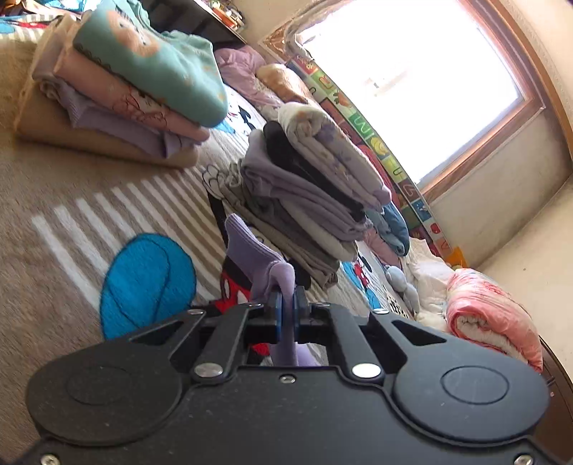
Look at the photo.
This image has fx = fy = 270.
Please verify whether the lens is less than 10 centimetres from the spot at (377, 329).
Yes
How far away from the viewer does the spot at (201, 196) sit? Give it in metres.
Around 0.330 metres.
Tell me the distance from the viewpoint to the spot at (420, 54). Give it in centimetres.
Its depth is about 135.6 centimetres.
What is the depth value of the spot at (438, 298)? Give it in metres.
1.197 metres or so.
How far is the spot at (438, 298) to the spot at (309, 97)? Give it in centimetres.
It's about 127.5 centimetres.
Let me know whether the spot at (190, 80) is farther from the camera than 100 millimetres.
Yes
